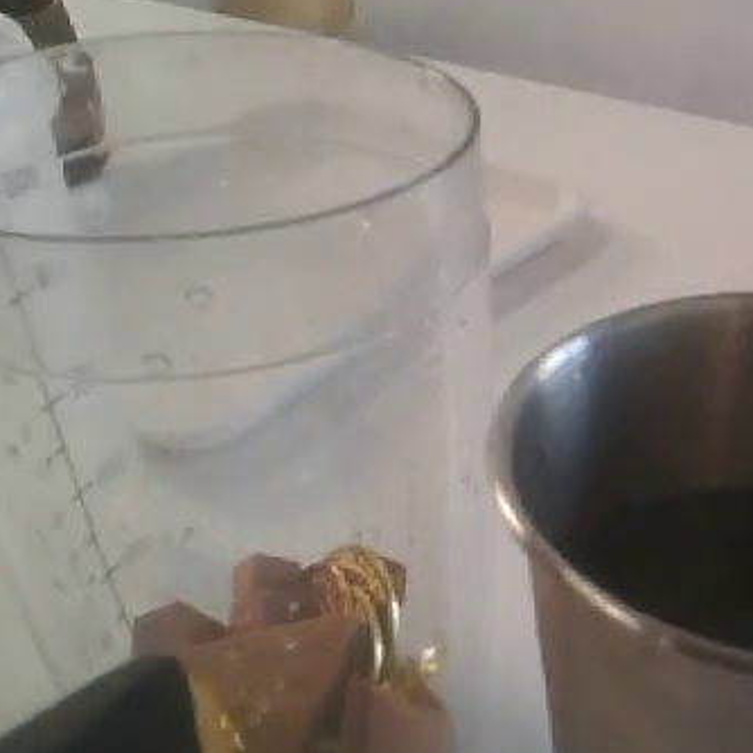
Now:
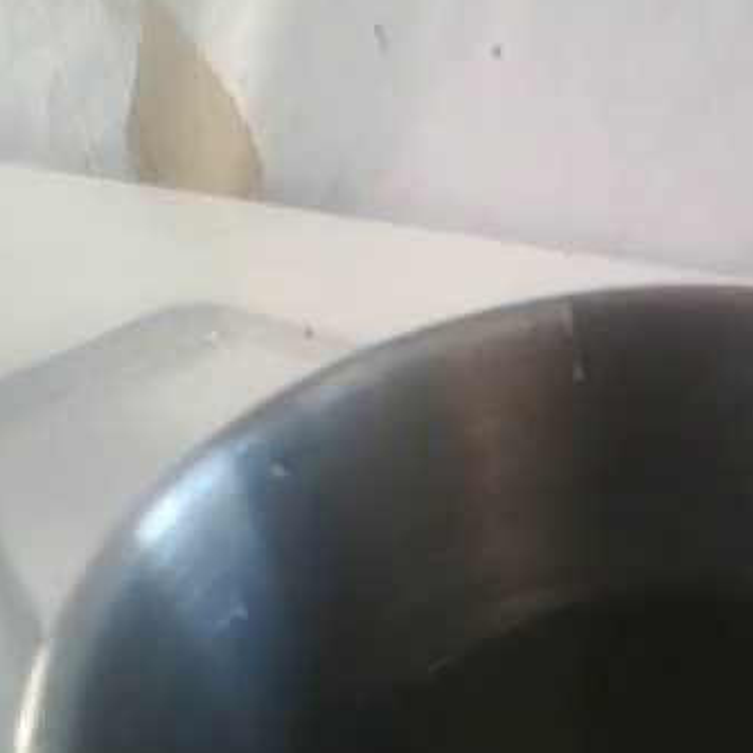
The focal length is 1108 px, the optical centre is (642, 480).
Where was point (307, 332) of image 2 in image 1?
hidden
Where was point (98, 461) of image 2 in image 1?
hidden
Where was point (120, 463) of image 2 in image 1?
hidden
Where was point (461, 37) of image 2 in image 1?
out of view
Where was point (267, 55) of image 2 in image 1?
out of view
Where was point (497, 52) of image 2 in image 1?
out of view
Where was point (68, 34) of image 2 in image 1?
out of view
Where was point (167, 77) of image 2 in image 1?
out of view
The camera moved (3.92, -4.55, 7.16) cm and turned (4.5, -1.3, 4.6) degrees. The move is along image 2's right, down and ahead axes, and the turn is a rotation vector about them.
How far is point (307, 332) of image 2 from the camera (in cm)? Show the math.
Same point in image 1: hidden, so can't triangulate
Depth ≈ 52.6 cm
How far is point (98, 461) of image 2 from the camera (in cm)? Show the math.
Same point in image 1: hidden, so can't triangulate
Depth ≈ 43.2 cm
